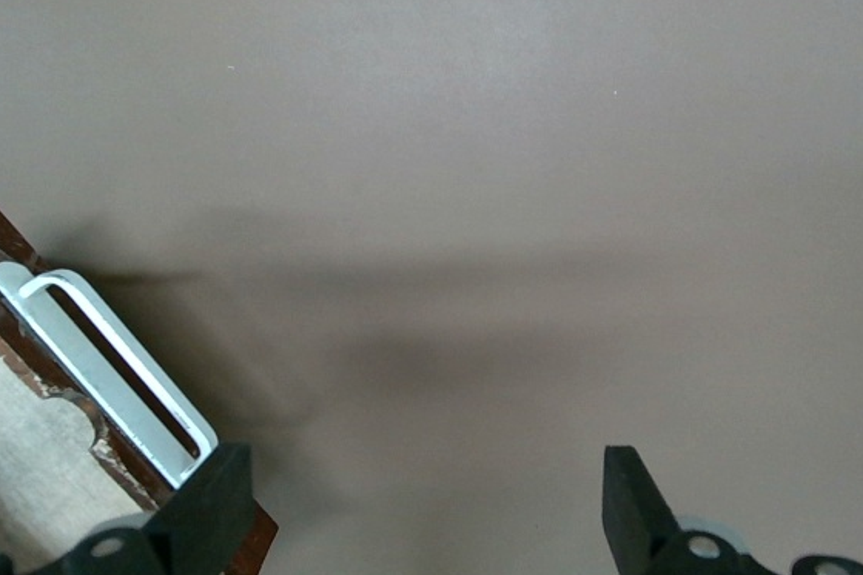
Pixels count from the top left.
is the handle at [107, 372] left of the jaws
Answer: yes
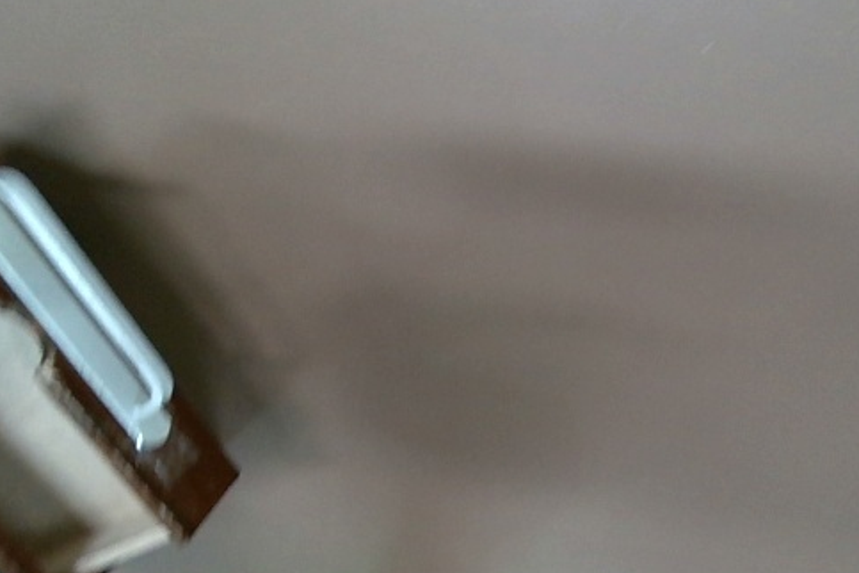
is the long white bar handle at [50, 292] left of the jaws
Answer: yes
